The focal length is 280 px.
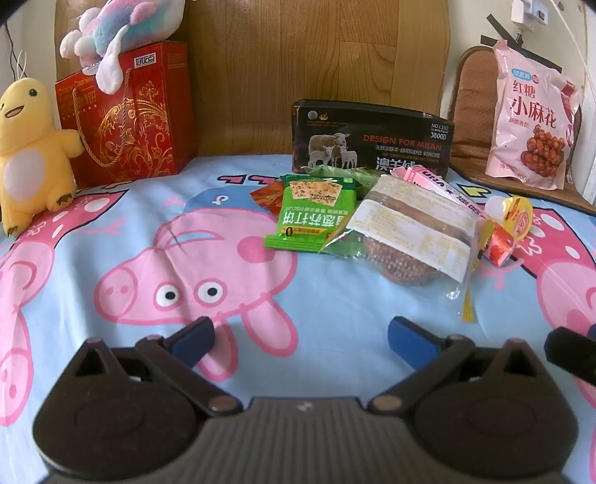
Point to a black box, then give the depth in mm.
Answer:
(372, 138), 289 mm

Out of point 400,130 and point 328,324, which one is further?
point 400,130

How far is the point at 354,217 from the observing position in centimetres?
17.0

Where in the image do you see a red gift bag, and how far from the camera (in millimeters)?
(126,115), 278 millimeters

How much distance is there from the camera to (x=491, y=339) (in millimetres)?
131

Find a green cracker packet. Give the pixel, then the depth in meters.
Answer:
(312, 217), 0.197 meters

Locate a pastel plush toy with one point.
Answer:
(123, 30)

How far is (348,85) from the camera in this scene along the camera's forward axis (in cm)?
36.3

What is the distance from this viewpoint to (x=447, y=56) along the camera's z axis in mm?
305

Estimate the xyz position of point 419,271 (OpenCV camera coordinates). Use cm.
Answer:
(6.8, 1.0, 15.4)

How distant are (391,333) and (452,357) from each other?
0.183 feet

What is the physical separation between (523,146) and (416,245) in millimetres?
349

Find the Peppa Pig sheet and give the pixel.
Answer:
(335,305)

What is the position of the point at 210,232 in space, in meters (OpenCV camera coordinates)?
(-0.077, -0.019, 0.217)

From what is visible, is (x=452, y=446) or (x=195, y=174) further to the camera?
(x=195, y=174)

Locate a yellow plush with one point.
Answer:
(30, 149)

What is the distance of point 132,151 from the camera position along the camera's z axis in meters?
0.313

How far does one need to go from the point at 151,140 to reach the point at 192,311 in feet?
0.924

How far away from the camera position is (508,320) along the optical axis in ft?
0.461

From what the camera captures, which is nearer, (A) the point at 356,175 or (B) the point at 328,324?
(B) the point at 328,324

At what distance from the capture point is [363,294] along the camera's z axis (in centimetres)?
16.5

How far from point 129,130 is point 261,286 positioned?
0.309 metres

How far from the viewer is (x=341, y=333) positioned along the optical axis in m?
0.143
